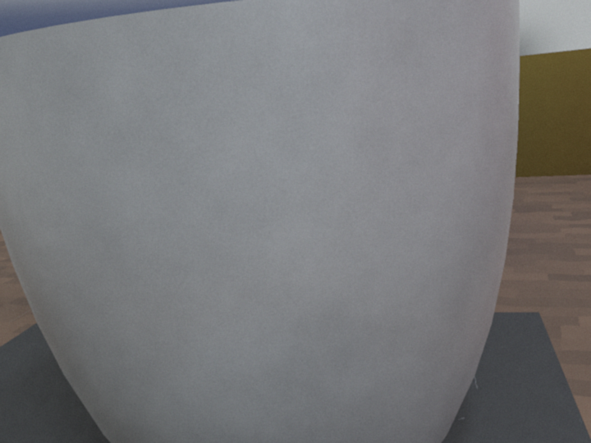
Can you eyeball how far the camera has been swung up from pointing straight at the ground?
75 degrees.
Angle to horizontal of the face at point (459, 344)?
79 degrees.
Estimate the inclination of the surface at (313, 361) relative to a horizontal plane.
79 degrees.
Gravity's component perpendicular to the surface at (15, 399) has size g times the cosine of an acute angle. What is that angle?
0 degrees.
